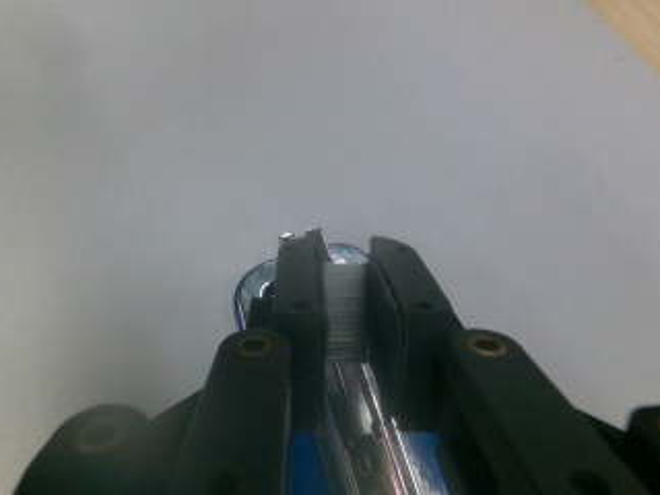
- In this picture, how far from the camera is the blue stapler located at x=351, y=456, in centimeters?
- 9.7 cm
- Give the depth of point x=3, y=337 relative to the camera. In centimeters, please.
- 16.9 cm
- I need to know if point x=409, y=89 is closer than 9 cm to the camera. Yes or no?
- no
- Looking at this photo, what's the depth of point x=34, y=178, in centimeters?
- 20.1 cm
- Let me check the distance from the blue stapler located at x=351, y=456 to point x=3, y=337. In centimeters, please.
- 15.2 cm
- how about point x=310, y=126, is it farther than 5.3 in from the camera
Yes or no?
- yes
